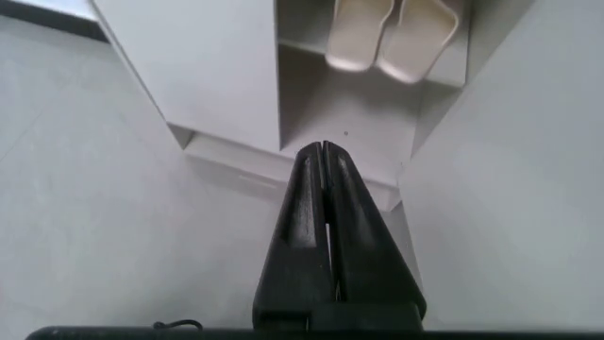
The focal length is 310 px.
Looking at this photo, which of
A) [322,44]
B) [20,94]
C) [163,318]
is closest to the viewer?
[322,44]

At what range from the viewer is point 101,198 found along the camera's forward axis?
776 mm

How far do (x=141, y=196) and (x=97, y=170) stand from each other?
6.12 inches

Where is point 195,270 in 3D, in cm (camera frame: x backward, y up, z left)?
(-70.9, -23.4, 23.4)

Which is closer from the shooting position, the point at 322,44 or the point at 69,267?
the point at 322,44

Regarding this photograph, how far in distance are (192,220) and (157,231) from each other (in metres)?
0.086

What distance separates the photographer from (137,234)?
74.0 cm

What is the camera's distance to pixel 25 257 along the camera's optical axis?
0.729 m

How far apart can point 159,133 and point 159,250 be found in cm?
33.2

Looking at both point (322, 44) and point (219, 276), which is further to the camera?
point (219, 276)

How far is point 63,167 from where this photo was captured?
0.825 meters

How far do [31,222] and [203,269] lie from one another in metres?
0.449

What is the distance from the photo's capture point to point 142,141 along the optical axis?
2.828ft

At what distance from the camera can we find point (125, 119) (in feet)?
2.943

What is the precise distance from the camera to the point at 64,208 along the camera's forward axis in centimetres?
76.4

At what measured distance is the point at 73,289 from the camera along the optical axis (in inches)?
27.66

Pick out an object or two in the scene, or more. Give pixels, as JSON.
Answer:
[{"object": "white slippers", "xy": [396, 32]}]

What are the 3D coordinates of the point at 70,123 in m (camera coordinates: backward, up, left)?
(-0.900, 0.134, 0.663)
